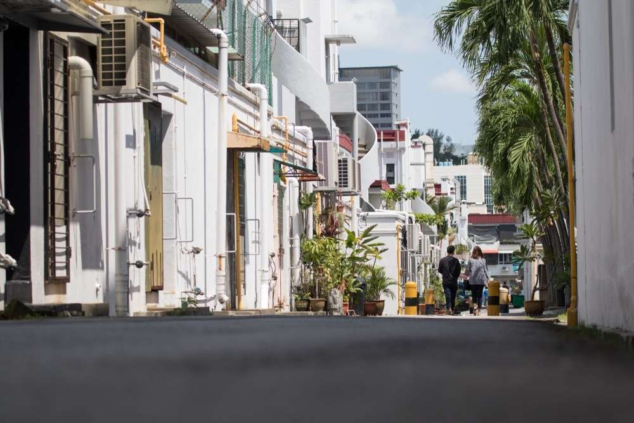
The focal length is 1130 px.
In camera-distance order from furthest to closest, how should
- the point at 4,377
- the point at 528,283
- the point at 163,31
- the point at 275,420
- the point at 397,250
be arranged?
the point at 528,283 → the point at 397,250 → the point at 163,31 → the point at 4,377 → the point at 275,420

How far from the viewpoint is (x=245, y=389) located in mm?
4266

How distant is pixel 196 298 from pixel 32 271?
644 centimetres

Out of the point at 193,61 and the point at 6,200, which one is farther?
the point at 193,61

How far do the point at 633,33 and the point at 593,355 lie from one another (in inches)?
117

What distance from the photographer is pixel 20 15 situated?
14000mm

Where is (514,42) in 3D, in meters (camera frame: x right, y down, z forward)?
(4.04, -3.45, 23.23)

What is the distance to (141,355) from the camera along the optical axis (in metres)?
5.91

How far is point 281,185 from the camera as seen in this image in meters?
28.7

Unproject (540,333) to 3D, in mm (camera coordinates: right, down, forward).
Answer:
(2030, 1111, 10305)

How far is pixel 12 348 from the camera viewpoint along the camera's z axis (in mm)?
6402

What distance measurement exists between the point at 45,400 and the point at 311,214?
2893cm

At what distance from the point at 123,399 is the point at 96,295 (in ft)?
40.5

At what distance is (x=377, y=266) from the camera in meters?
40.4

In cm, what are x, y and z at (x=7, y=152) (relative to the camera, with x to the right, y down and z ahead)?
(-389, -74, 1426)

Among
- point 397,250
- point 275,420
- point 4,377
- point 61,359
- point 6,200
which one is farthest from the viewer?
point 397,250

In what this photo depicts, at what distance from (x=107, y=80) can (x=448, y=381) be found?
11.7 meters

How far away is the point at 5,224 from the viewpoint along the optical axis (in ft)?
46.4

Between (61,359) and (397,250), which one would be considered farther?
(397,250)

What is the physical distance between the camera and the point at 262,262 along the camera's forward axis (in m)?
24.6

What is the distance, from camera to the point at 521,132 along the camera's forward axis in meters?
33.0

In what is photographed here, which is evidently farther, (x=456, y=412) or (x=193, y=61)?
(x=193, y=61)

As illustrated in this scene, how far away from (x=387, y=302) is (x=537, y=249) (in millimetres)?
12852
